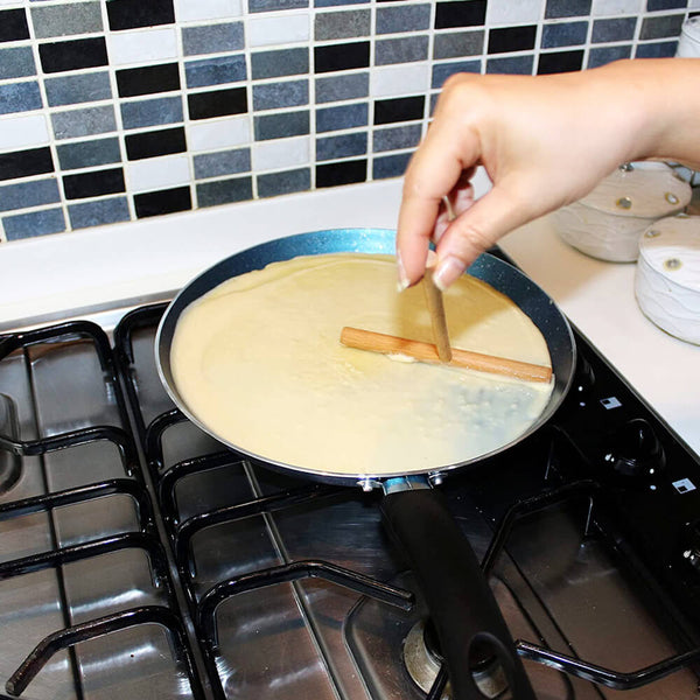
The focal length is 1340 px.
How long does the stove burner at (432, 663) measure from end to end? Reply in plain English. Maybe 60 mm.
Quick one: depth of the wooden handle of spreader at (432, 354)? Reply in plain English. Approximately 819 mm.
How long is the wooden handle of spreader at (432, 354), as best you can tell? Reply in plain English. around 131 mm
How much length does the white tile at (142, 46) have? Reply in plain English. That's around 43 mm.
Sanity check: how long is the crepe batter at (342, 390) really? Reply in plain English. Around 229 mm long.
Say the depth of the frying pan at (414, 491). Reply in plain English. 709 mm.
i need the depth for the white tile at (142, 46)
Reply in plain English. That's 850 mm.
